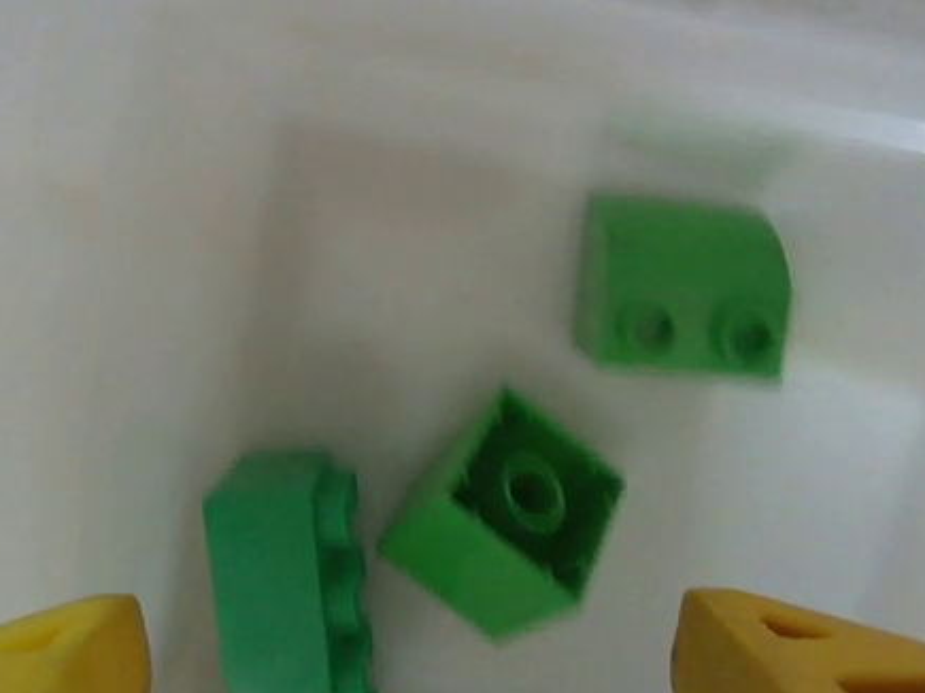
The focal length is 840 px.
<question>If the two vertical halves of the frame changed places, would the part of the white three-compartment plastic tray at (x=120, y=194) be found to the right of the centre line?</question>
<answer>Yes</answer>
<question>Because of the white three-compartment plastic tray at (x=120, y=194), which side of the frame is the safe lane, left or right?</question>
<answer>Right</answer>
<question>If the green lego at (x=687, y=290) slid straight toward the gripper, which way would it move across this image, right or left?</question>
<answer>Left</answer>
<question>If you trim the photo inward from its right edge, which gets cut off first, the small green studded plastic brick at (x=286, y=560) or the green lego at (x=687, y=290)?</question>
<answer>The green lego</answer>
